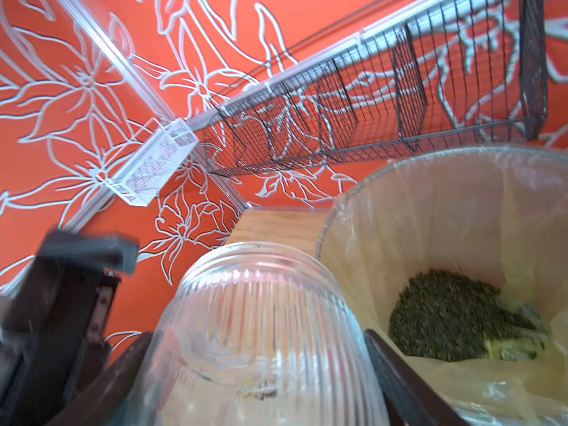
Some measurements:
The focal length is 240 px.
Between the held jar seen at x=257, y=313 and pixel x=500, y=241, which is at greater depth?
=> Pixel x=500, y=241 is more distant.
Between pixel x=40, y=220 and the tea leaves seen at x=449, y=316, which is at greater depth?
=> Pixel x=40, y=220 is more distant.
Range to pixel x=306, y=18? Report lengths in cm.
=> 39.9 centimeters.
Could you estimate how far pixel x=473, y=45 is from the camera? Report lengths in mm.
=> Approximately 353 millimeters.
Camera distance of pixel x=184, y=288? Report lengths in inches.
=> 3.4 inches from the camera.
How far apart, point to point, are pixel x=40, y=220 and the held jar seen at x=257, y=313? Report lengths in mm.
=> 776 millimeters
